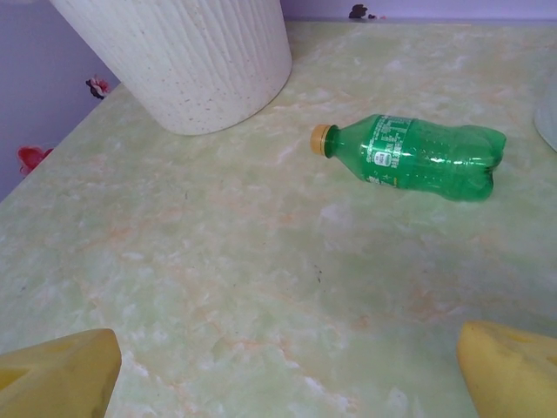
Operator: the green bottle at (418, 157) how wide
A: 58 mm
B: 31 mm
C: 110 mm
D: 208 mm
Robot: A
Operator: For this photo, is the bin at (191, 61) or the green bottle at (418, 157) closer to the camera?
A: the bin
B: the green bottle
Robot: B
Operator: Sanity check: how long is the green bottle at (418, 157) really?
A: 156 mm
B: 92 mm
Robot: A
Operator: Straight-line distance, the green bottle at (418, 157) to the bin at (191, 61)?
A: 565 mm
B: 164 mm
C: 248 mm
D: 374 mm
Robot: C
